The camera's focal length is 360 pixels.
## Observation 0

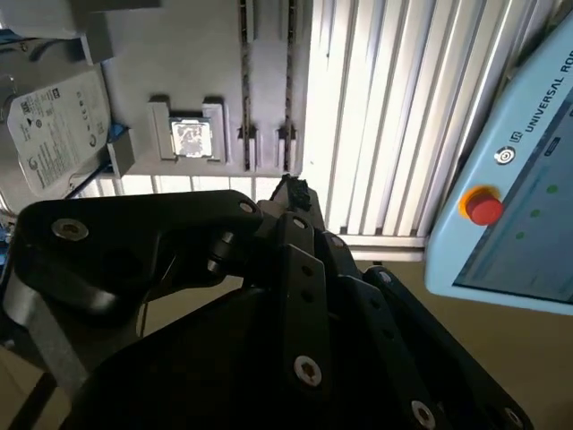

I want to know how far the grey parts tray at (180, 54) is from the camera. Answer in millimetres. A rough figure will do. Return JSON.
{"estimate_mm": 286}
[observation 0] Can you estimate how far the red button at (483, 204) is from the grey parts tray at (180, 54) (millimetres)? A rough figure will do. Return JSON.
{"estimate_mm": 292}
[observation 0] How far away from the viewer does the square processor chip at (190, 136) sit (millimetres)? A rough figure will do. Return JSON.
{"estimate_mm": 312}
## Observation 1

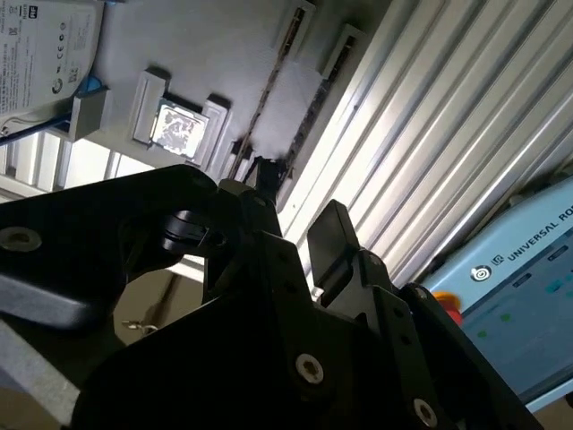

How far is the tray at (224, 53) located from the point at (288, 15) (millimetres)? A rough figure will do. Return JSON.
{"estimate_mm": 51}
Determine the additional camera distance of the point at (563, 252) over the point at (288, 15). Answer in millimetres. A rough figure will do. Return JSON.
{"estimate_mm": 65}
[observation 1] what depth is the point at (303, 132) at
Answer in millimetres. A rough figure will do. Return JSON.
{"estimate_mm": 274}
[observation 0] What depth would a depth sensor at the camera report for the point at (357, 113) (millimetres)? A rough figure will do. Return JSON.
{"estimate_mm": 322}
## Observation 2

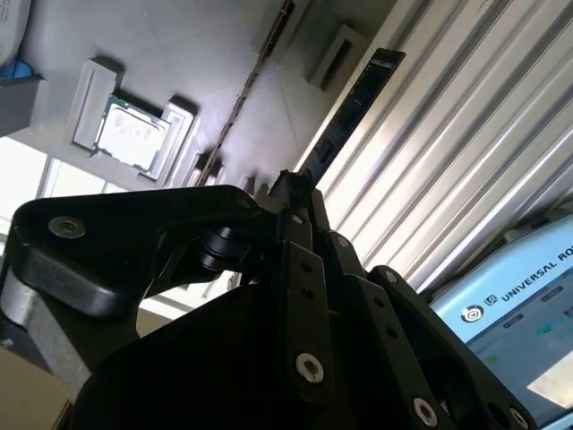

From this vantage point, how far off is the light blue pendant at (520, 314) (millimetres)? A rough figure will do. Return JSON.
{"estimate_mm": 285}
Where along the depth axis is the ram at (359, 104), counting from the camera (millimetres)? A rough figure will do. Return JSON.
{"estimate_mm": 144}
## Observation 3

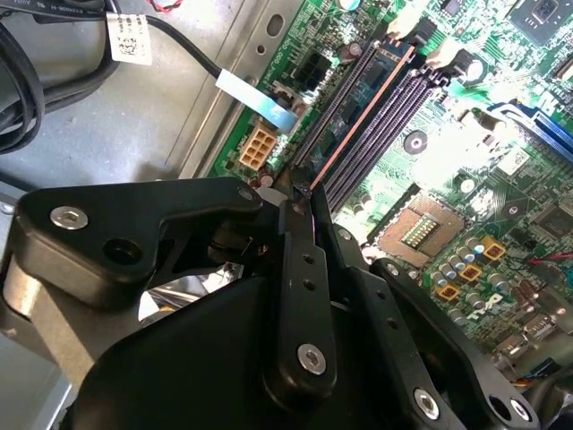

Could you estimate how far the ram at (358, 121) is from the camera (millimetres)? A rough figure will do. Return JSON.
{"estimate_mm": 161}
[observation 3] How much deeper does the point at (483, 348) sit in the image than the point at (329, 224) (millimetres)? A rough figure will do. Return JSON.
{"estimate_mm": 123}
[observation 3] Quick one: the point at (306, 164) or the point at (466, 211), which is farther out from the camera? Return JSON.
{"estimate": "point at (466, 211)"}
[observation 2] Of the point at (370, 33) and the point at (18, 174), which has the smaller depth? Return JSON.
{"estimate": "point at (370, 33)"}
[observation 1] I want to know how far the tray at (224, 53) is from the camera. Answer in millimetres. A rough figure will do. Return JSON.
{"estimate_mm": 247}
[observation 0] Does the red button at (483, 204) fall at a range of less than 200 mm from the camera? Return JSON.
{"estimate": false}
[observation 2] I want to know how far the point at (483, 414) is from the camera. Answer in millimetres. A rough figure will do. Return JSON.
{"estimate_mm": 73}
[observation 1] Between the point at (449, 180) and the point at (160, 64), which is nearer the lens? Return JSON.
{"estimate": "point at (160, 64)"}
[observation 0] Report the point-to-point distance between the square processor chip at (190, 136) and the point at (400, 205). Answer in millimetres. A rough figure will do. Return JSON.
{"estimate_mm": 226}
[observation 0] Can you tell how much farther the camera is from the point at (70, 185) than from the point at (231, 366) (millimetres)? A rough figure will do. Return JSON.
{"estimate_mm": 189}
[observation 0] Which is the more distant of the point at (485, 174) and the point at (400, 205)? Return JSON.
{"estimate": "point at (400, 205)"}
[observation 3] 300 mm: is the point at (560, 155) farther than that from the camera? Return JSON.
{"estimate": false}
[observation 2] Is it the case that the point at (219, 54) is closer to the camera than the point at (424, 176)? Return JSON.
{"estimate": true}
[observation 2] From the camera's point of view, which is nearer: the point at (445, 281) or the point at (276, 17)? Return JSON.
{"estimate": "point at (276, 17)"}
